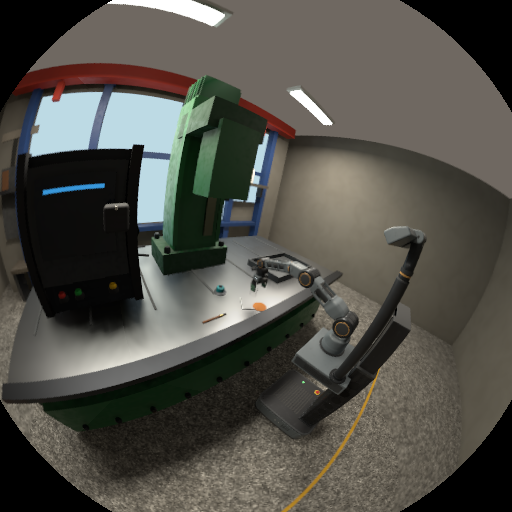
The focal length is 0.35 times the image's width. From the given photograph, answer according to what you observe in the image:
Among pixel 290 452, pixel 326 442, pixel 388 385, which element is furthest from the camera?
pixel 388 385

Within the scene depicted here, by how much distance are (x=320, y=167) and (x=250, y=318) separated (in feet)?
12.984

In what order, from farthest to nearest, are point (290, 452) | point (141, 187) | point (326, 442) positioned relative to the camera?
1. point (141, 187)
2. point (326, 442)
3. point (290, 452)

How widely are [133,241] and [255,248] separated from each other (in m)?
1.627

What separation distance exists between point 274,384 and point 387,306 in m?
1.134

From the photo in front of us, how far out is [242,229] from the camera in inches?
155.24

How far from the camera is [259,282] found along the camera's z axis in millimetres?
1143

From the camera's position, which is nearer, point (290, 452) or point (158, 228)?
point (290, 452)

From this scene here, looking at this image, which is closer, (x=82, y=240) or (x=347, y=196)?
(x=82, y=240)

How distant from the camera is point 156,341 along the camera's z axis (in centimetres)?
72.3

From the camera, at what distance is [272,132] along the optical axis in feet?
10.387

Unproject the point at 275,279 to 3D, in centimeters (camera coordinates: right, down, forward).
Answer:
(17.0, 20.4, 152.3)

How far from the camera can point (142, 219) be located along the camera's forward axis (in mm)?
2321

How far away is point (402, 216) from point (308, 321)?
2733 mm

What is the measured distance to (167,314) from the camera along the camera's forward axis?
92.1cm

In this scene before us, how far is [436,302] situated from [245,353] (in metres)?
3.777

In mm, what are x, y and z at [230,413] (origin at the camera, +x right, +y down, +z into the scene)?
(-206, 1275, 1021)

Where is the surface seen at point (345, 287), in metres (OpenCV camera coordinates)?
(2.009, 0.707, 3.582)

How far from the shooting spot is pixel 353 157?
9.981 ft

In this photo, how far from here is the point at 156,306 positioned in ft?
3.125

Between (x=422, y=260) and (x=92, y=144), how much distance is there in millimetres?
5659

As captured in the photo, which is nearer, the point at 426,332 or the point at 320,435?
the point at 320,435

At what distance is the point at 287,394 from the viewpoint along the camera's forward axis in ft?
3.492
